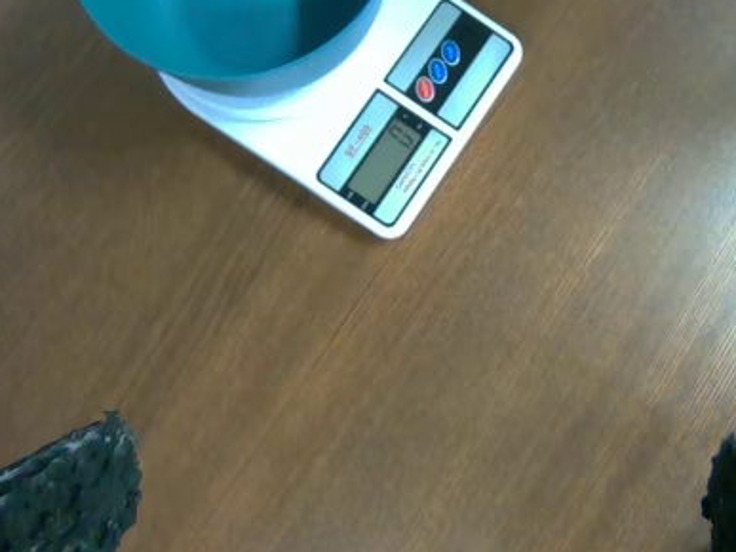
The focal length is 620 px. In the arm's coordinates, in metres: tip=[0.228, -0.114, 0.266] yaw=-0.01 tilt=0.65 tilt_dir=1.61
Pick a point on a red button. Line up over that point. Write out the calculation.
Red button: at (426, 90)
Spot straight below the gripper: (450, 391)
Offset right in the image ≈ -0.014 m
Offset up in the image ≈ 0.182 m
Image right, in the arm's axes = (cos(yaw), sin(yaw)) = (cos(-0.01), sin(-0.01)) = (1.000, -0.010)
Image up, in the arm's axes = (-sin(yaw), cos(yaw)) = (0.010, 1.000)
Move = offset right * image right + offset up * image up = -0.014 * (1.000, -0.010) + 0.182 * (0.010, 1.000) = (-0.012, 0.182) m
Goal = tip + move = (0.228, -0.114) + (-0.012, 0.182) = (0.216, 0.068) m
Length of the move = sqrt((-0.012)^2 + 0.182^2) = 0.182 m
Already lined up (within 0.02 m)? 0.182 >= 0.02, so no
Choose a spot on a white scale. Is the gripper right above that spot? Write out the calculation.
White scale: at (364, 134)
Spot straight below the gripper: (450, 391)
Offset right in the image ≈ -0.052 m
Offset up in the image ≈ 0.152 m
Image right, in the arm's axes = (cos(yaw), sin(yaw)) = (cos(-0.01), sin(-0.01)) = (1.000, -0.010)
Image up, in the arm's axes = (-sin(yaw), cos(yaw)) = (0.010, 1.000)
Move = offset right * image right + offset up * image up = -0.052 * (1.000, -0.010) + 0.152 * (0.010, 1.000) = (-0.050, 0.153) m
Goal = tip + move = (0.228, -0.114) + (-0.050, 0.153) = (0.178, 0.039) m
Length of the move = sqrt((-0.050)^2 + 0.153^2) = 0.161 m
Lined up (within 0.02 m)? 0.161 >= 0.02, so no
